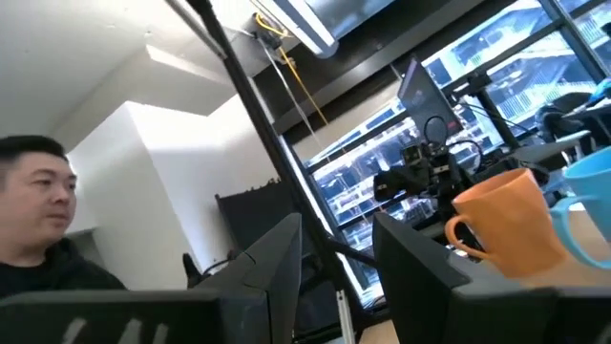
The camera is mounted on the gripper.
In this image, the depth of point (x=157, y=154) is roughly 3332 millimetres.
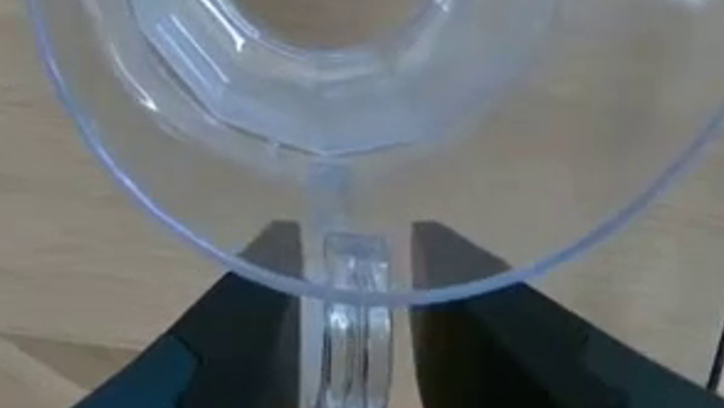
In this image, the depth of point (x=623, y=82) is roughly 167 millimetres.
